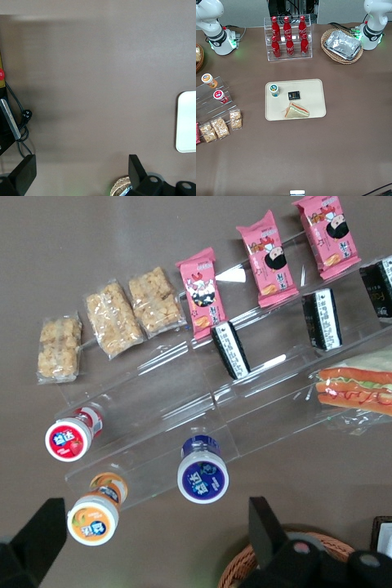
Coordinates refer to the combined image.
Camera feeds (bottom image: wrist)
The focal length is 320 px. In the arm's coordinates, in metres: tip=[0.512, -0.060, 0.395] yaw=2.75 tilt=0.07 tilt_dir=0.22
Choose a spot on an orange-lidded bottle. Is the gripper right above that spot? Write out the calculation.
Orange-lidded bottle: at (93, 517)
Spot straight below the gripper: (189, 383)
Offset right in the picture: about -0.099 m
Offset up in the picture: about -0.116 m
Picture right, in the arm's axes = (cos(yaw), sin(yaw)) = (cos(2.75), sin(2.75)) = (-0.924, 0.382)
Picture up, in the arm's axes = (-sin(yaw), cos(yaw)) = (-0.382, -0.924)
Move = offset right * picture right + offset up * picture up = -0.099 * (-0.924, 0.382) + (-0.116) * (-0.382, -0.924) = (0.136, 0.069) m
Target = tip + move = (0.512, -0.060) + (0.136, 0.069) = (0.648, 0.009) m
Distance to move = sqrt(0.136^2 + 0.069^2) = 0.153 m
Lined up (within 0.02 m)? 0.153 >= 0.02, so no
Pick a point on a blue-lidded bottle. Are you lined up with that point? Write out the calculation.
Blue-lidded bottle: at (202, 474)
Spot straight below the gripper: (189, 383)
Offset right in the picture: about 0.021 m
Offset up in the picture: about -0.065 m
Picture right, in the arm's axes = (cos(yaw), sin(yaw)) = (cos(2.75), sin(2.75)) = (-0.924, 0.382)
Picture up, in the arm's axes = (-sin(yaw), cos(yaw)) = (-0.382, -0.924)
Move = offset right * picture right + offset up * picture up = 0.021 * (-0.924, 0.382) + (-0.065) * (-0.382, -0.924) = (0.005, 0.068) m
Target = tip + move = (0.512, -0.060) + (0.005, 0.068) = (0.517, 0.008) m
Distance to move = sqrt(0.005^2 + 0.068^2) = 0.068 m
Lined up (within 0.02 m)? 0.068 >= 0.02, so no
